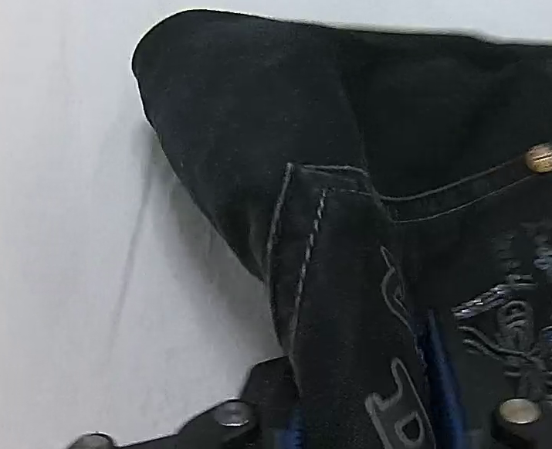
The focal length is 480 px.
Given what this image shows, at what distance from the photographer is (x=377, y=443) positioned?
3.88 inches

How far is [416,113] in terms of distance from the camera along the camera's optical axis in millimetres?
167

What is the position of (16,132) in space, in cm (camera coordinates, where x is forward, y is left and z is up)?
(19.8, 12.4, 4.0)

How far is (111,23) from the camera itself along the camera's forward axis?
23.3 cm

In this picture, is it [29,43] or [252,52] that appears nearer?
[252,52]

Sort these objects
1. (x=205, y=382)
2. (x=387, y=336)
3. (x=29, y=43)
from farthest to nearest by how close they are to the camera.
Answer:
(x=29, y=43)
(x=205, y=382)
(x=387, y=336)

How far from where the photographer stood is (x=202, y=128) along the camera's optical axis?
0.497ft

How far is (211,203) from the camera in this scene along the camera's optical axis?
0.467 ft

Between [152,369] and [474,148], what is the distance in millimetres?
138

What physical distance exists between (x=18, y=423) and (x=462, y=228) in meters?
0.171

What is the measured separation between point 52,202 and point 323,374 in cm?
13.5

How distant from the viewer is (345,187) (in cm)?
13.0

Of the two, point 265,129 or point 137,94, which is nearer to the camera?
point 265,129

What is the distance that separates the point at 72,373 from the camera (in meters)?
0.152

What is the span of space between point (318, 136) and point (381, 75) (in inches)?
2.09

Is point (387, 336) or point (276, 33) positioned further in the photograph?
point (276, 33)

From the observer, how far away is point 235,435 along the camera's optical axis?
8.0cm

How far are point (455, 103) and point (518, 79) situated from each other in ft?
0.108

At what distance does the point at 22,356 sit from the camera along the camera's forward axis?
15.3 cm

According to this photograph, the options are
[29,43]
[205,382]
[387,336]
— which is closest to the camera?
[387,336]

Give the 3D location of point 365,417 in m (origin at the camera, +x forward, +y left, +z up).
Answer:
(0.101, -0.019, -0.044)

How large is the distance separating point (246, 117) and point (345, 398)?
3.49 inches

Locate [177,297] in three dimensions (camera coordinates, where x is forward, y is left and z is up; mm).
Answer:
(166, 35, -26)
